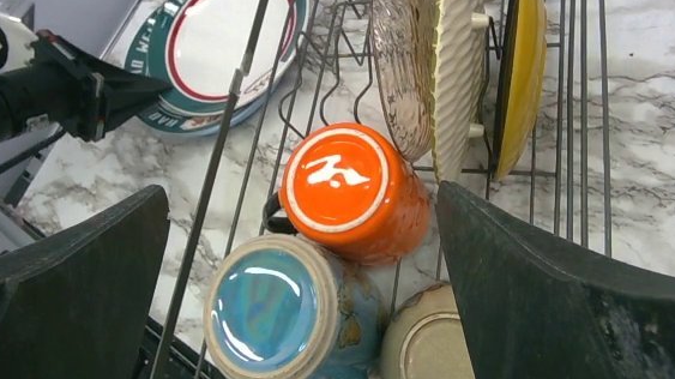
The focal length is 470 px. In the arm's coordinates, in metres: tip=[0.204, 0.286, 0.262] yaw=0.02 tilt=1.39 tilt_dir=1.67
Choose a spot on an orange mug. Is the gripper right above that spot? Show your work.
Orange mug: at (349, 193)
Where the gripper would land: (428, 289)
Gap right in the image ≈ -0.034 m
Gap up in the image ≈ 0.054 m
Image right, in the arm's axes = (cos(yaw), sin(yaw)) = (cos(0.02), sin(0.02)) = (1.000, 0.020)
Image up, in the arm's axes = (-sin(yaw), cos(yaw)) = (-0.020, 1.000)
Move = gap right × image right + gap up × image up = -0.034 × (1.000, 0.020) + 0.054 × (-0.020, 1.000) = (-0.035, 0.053) m
New position = tip + move = (0.204, 0.286) + (-0.035, 0.053) = (0.169, 0.339) m
Length of the move = √((-0.035)² + 0.053²) = 0.064 m
Lined up (within 0.02 m)? 0.064 ≥ 0.02, so no
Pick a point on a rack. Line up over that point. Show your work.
Rack: at (558, 187)
Where the gripper would land: (428, 289)
Gap right in the image ≈ 0.090 m
Gap up in the image ≈ 0.072 m
Image right, in the arm's axes = (cos(yaw), sin(yaw)) = (cos(0.02), sin(0.02)) = (1.000, 0.020)
Image up, in the arm's axes = (-sin(yaw), cos(yaw)) = (-0.020, 1.000)
Move = gap right × image right + gap up × image up = 0.090 × (1.000, 0.020) + 0.072 × (-0.020, 1.000) = (0.089, 0.074) m
New position = tip + move = (0.204, 0.286) + (0.089, 0.074) = (0.293, 0.360) m
Length of the move = √(0.089² + 0.074²) = 0.116 m
Lined up before moving (within 0.02 m)? 0.116 ≥ 0.02, so no
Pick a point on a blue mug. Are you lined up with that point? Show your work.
Blue mug: at (294, 322)
Where the gripper would land: (428, 289)
Gap right in the image ≈ -0.057 m
Gap up in the image ≈ -0.023 m
Image right, in the arm's axes = (cos(yaw), sin(yaw)) = (cos(0.02), sin(0.02)) = (1.000, 0.020)
Image up, in the arm's axes = (-sin(yaw), cos(yaw)) = (-0.020, 1.000)
Move = gap right × image right + gap up × image up = -0.057 × (1.000, 0.020) + (-0.023) × (-0.020, 1.000) = (-0.057, -0.024) m
New position = tip + move = (0.204, 0.286) + (-0.057, -0.024) = (0.147, 0.262) m
Length of the move = √((-0.057)² + (-0.024)²) = 0.062 m
Lined up (within 0.02 m)? 0.062 ≥ 0.02, so no
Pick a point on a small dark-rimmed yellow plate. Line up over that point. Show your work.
Small dark-rimmed yellow plate: at (523, 64)
Where the gripper would land: (428, 289)
Gap right in the image ≈ 0.080 m
Gap up in the image ≈ 0.097 m
Image right, in the arm's axes = (cos(yaw), sin(yaw)) = (cos(0.02), sin(0.02)) = (1.000, 0.020)
Image up, in the arm's axes = (-sin(yaw), cos(yaw)) = (-0.020, 1.000)
Move = gap right × image right + gap up × image up = 0.080 × (1.000, 0.020) + 0.097 × (-0.020, 1.000) = (0.078, 0.099) m
New position = tip + move = (0.204, 0.286) + (0.078, 0.099) = (0.282, 0.385) m
Length of the move = √(0.078² + 0.099²) = 0.126 m
Lined up before moving (within 0.02 m)? 0.126 ≥ 0.02, so no
